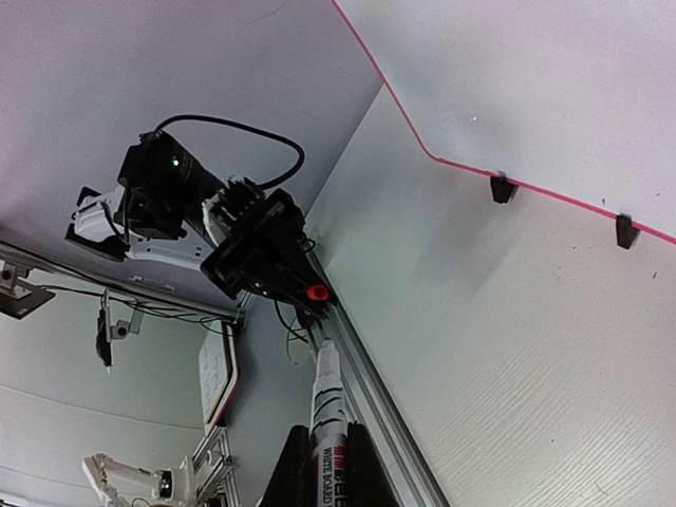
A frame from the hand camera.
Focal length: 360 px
Point 398,417 — depth in centimeters? Just the number. -> 42.1
How big is the depth gap between point 186,146 and point 306,466 in centimeters? Just the number. -> 59.7
Measure how far point 306,466 and point 186,146 are from each other. [centimeters] Just the number. -> 71.4
which one is more distant point 208,344 or point 400,307 -> point 208,344
How far from the camera would you say point 81,113 is in centimeters? Just the number. -> 56.3
How far apart are point 398,417 and point 400,307 in real space, point to point in centimeters? Just the number. -> 14.7
Depth reading at point 338,256 in centimeters? Just the number. -> 65.4
